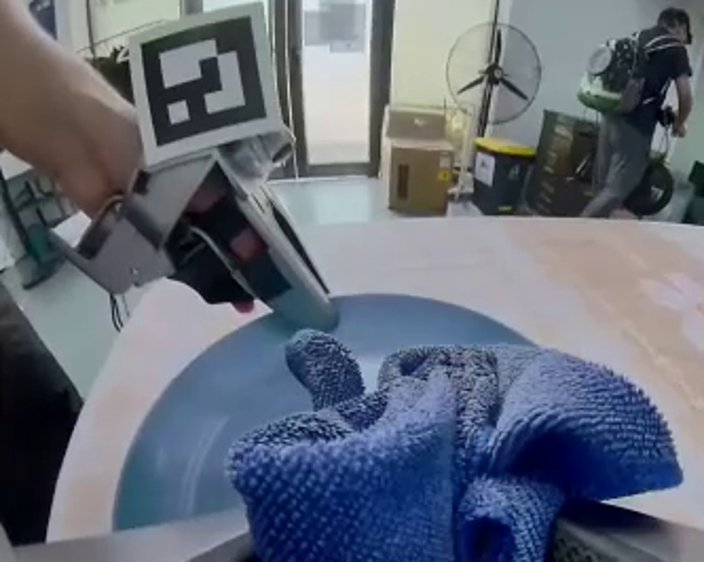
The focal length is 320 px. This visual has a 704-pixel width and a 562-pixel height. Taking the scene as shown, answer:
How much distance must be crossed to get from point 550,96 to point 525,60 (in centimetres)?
56.4

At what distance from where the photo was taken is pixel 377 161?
316.7 centimetres

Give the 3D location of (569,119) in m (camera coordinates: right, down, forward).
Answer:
(1.562, -1.316, 2.004)

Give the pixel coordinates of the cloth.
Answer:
(432, 520)

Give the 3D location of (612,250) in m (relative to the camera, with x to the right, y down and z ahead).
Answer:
(0.362, -0.058, 0.363)

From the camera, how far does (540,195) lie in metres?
2.39

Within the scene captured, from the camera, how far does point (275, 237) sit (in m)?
0.19

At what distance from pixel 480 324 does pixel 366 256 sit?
0.18 metres

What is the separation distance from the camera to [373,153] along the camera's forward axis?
123.32 inches

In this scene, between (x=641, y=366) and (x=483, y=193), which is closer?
(x=641, y=366)

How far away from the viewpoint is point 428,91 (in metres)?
2.80

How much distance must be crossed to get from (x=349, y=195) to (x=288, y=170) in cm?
76.1

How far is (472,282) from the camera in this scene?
30.7 centimetres

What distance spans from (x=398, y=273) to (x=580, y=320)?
18.7 centimetres

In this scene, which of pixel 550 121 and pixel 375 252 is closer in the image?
pixel 375 252

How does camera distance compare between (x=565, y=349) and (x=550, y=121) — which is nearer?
(x=565, y=349)

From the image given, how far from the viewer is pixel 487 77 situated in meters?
2.17

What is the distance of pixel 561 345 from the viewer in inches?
8.78
